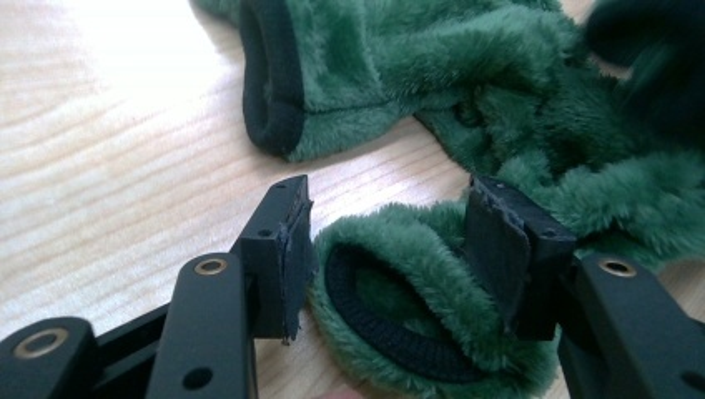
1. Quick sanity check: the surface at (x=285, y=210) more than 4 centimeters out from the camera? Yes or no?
yes
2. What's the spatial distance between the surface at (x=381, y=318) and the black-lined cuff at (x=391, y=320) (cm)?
0.6 centimeters
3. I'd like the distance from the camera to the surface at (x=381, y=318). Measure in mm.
84 millimeters
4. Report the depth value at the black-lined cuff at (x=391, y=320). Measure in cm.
8.9 centimeters
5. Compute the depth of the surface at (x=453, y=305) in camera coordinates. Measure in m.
0.082 meters
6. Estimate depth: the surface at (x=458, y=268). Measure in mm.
85 millimeters
